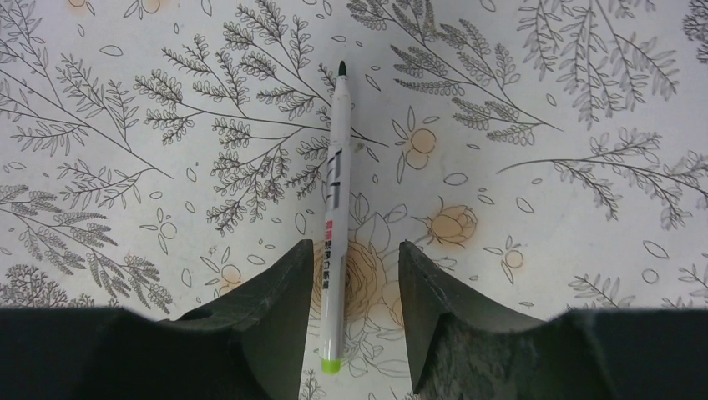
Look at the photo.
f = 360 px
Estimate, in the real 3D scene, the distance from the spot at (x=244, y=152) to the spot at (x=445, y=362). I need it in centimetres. approximately 13.1 centimetres
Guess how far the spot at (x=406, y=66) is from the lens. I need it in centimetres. approximately 15.4 centimetres
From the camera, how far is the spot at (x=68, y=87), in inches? approximately 6.8 inches
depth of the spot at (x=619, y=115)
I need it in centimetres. approximately 14.6 centimetres
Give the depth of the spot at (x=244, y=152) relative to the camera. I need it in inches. approximately 6.5 inches
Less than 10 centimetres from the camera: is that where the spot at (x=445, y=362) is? yes
